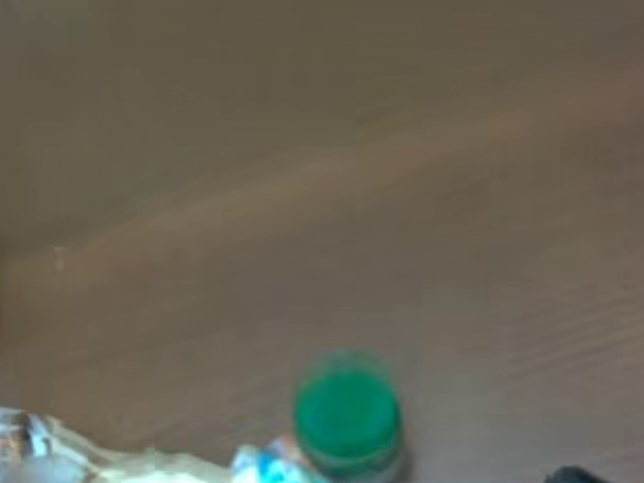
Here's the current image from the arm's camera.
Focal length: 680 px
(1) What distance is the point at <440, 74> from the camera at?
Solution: About 64.8cm
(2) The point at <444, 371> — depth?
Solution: About 52.6cm
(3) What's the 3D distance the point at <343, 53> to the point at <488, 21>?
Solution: About 12.6cm
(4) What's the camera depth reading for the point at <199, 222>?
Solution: About 68.4cm
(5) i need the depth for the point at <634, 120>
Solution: About 65.3cm
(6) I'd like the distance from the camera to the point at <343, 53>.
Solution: About 61.1cm
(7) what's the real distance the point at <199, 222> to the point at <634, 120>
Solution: About 41.1cm
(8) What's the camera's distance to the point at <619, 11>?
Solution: About 64.2cm
